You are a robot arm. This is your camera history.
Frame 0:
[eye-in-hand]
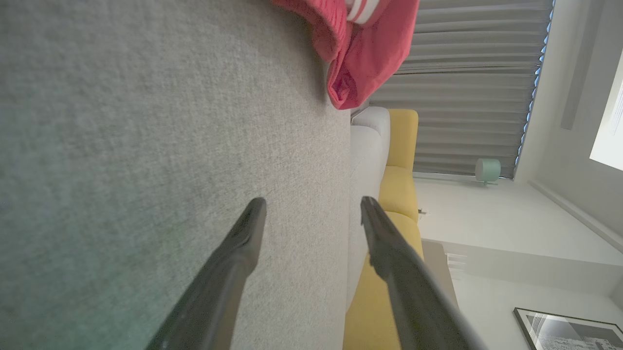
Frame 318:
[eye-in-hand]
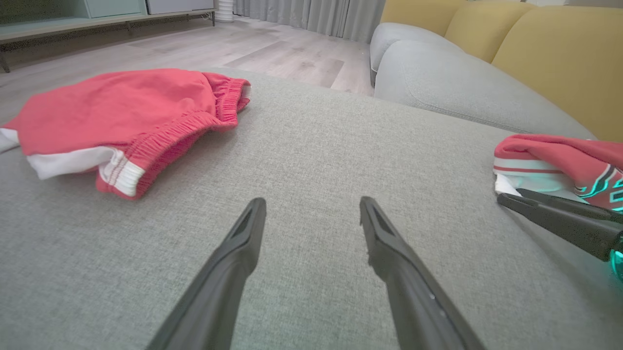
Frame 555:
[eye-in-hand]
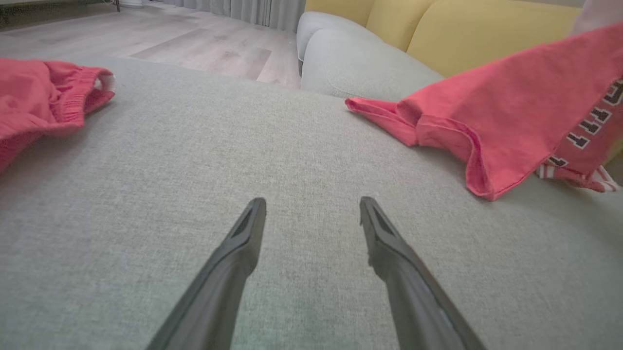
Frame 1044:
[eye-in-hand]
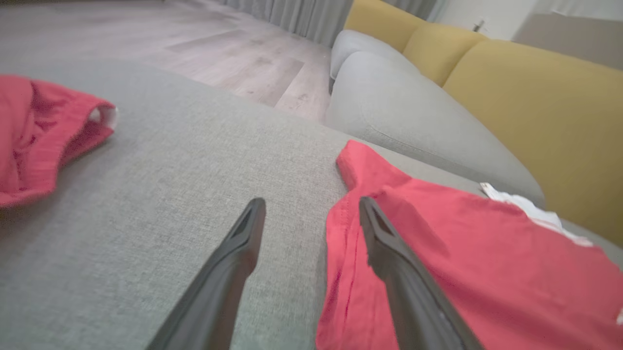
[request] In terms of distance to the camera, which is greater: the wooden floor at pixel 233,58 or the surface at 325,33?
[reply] the surface at 325,33
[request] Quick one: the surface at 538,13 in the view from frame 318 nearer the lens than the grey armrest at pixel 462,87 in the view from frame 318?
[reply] no
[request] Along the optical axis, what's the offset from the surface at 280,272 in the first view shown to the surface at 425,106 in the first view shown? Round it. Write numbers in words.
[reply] three hundred nine centimetres
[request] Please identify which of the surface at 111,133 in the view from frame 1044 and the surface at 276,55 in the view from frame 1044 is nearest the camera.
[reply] the surface at 111,133 in the view from frame 1044
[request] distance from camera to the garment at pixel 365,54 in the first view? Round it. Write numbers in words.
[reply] seventeen centimetres
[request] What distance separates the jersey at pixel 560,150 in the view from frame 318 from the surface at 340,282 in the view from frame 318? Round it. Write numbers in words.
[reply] twenty-four centimetres
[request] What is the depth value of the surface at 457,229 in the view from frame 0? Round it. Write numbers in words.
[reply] two hundred six centimetres
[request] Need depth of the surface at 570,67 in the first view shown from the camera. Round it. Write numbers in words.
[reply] two hundred fifty-nine centimetres
